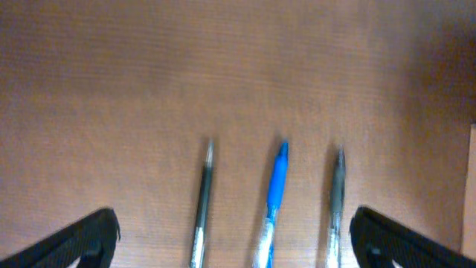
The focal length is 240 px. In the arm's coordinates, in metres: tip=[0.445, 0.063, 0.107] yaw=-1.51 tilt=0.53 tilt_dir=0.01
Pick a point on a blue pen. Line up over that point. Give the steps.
Blue pen: at (265, 249)
Spot straight below the gripper: (233, 183)
Offset right in the image ≈ 0.028 m
Offset up in the image ≈ -0.056 m
Image right, in the arm's axes = (cos(yaw), sin(yaw)) = (cos(-1.51), sin(-1.51)) = (0.061, -0.998)
Image up, in the arm's axes = (-sin(yaw), cos(yaw)) = (0.998, 0.061)
Move = offset right · image right + offset up · image up = 0.028 · (0.061, -0.998) + (-0.056) · (0.998, 0.061) = (-0.054, -0.031) m
New position = tip + move = (0.445, 0.063) + (-0.054, -0.031) = (0.391, 0.032) m
Distance to move = √((-0.054)² + (-0.031)²) = 0.062 m
Already lined up (within 0.02 m)? 0.062 ≥ 0.02, so no
